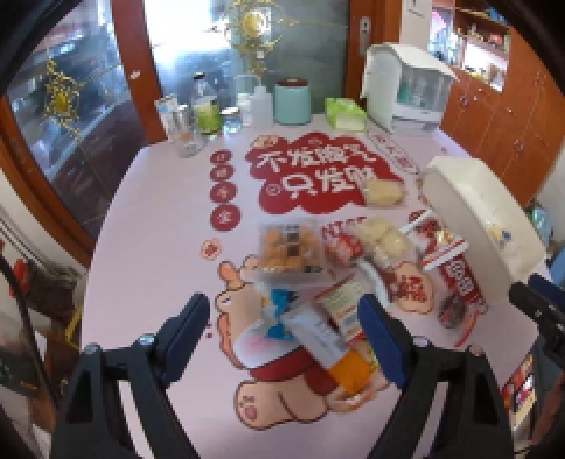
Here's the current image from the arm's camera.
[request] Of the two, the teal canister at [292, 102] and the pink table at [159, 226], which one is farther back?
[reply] The teal canister
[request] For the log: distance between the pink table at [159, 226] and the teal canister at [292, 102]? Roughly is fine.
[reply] 46 centimetres
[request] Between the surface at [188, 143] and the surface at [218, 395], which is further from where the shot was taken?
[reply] The surface at [188, 143]
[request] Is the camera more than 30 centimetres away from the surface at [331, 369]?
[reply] Nope
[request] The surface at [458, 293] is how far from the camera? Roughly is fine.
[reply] 26 centimetres
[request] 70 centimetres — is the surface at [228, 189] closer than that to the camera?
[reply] Yep
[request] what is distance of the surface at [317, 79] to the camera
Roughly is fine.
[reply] 56 centimetres
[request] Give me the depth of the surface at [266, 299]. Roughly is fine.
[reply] 26 centimetres
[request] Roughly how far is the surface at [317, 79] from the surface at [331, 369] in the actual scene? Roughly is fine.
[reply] 76 centimetres
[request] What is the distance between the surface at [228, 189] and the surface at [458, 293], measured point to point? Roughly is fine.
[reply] 46 centimetres
